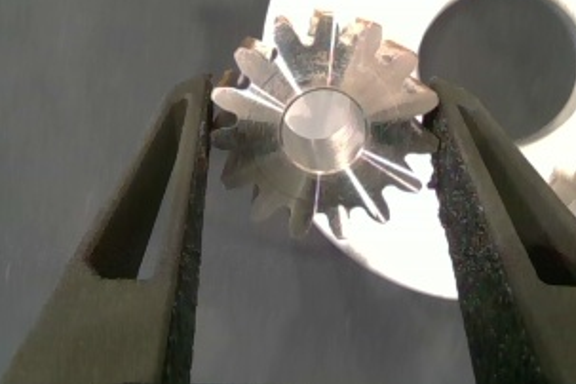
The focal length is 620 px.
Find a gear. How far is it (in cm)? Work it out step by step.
Location: (327, 105)
Edges: (324, 14), (324, 213)
Span in the image = 213 − 14 = 199 px
Actual span ≈ 3.7 cm
Distance = focal length × actual span ÷ span in the image = 620 × 3.7 ÷ 199 = 11.5 cm
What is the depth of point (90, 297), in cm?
7.3
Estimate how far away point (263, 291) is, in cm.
19.2
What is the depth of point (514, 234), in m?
0.084
